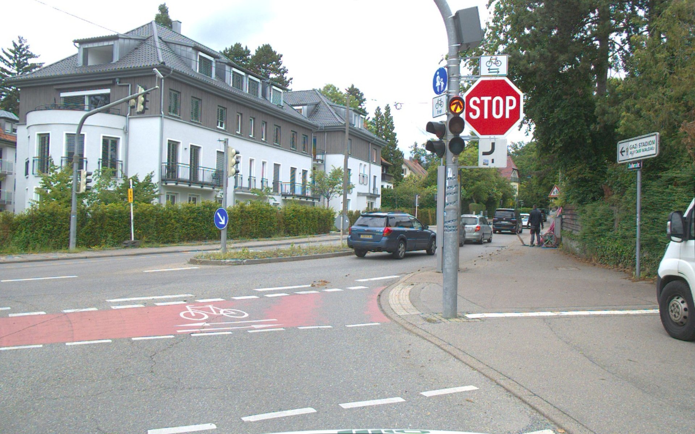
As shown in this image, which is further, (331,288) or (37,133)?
(37,133)

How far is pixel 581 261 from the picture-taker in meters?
17.6

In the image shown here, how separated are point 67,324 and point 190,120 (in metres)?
31.6

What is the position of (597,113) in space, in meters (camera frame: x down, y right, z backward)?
(-2.61, 6.70, -16.02)

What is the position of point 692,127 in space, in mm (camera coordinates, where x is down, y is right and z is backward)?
(-1687, 6933, -11944)

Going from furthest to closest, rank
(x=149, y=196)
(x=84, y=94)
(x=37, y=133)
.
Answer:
(x=84, y=94), (x=37, y=133), (x=149, y=196)

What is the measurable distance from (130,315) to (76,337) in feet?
5.38

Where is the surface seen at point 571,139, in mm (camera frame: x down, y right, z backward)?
(-2367, 7297, -19559)

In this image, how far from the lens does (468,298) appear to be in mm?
10789

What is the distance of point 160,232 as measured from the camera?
2840cm

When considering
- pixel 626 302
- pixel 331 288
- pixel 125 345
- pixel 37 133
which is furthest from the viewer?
pixel 37 133

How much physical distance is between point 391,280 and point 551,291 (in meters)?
3.72

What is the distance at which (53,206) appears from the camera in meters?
30.1

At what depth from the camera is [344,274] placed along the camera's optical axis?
14.8 metres

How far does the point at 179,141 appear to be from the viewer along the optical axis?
36676 millimetres

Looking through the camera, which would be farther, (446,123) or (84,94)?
(84,94)

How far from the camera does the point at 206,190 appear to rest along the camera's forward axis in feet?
129

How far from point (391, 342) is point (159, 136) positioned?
102 feet

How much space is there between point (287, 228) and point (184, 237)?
7.97 meters

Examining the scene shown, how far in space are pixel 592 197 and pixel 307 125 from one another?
36.2 m

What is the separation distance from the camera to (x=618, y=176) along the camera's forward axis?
52.9 feet

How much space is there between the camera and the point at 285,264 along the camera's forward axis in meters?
17.2

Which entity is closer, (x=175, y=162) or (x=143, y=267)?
(x=143, y=267)
